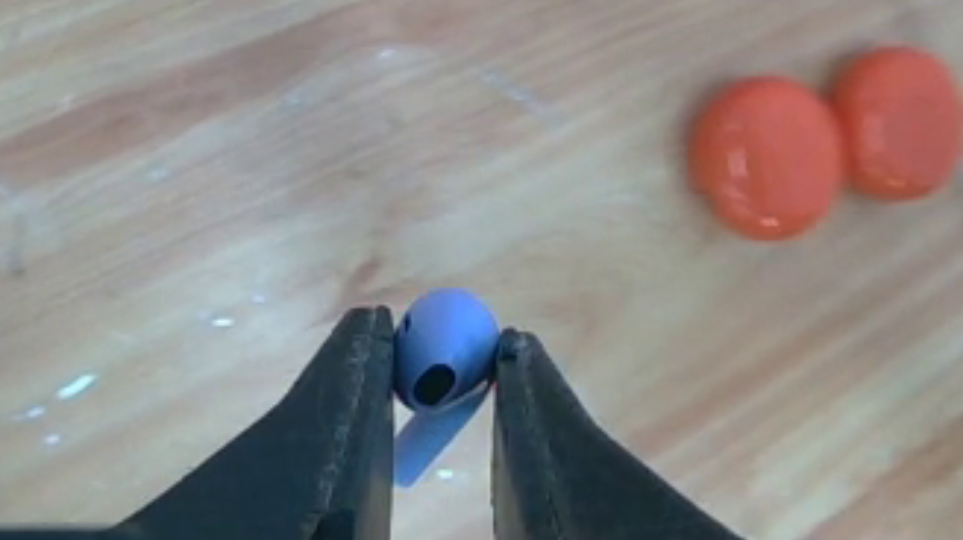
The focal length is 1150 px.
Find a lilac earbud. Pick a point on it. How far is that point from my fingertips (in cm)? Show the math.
Where the fingertips would meet: pixel (441, 346), depth: about 14.9 cm
Lilac earbud: pixel (450, 333), depth: about 13.9 cm
Ahead = object depth - fingertip depth = 13.9 - 14.9 = -1.0 cm
Right of the fingertips: about 0.1 cm
Down from the fingertips: about -0.3 cm
Distance = sqrt(ahead^2 + right^2 + down^2) = sqrt((-1.0)^2 + 0.1^2 + (-0.3)^2) = 1.0 cm
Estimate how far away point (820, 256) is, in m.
0.364
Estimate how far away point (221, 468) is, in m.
0.093
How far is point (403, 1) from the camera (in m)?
0.309
